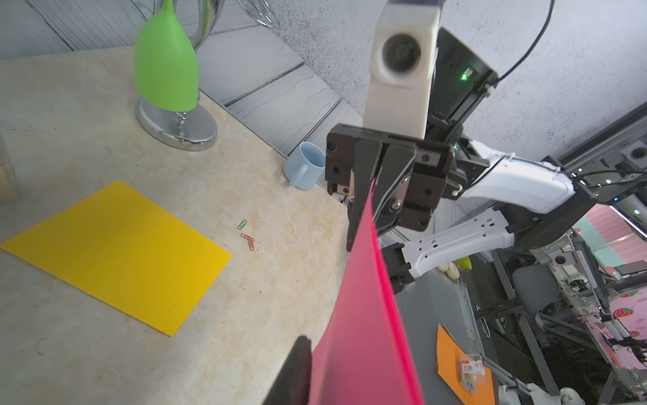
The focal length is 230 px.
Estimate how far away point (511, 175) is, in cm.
30.5
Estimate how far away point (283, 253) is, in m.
0.48
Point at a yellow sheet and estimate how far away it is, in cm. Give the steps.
Position in the image: (116, 252)
Endpoints: (91, 295), (143, 196)
Size in the image = sqrt((143 - 91)**2 + (295 - 196)**2) = 112 px
Actual size ~ 15.2 cm
Depth = focal length * actual size / size in the image = 230 * 15.2 / 112 = 31.2 cm
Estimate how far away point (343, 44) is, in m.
0.55
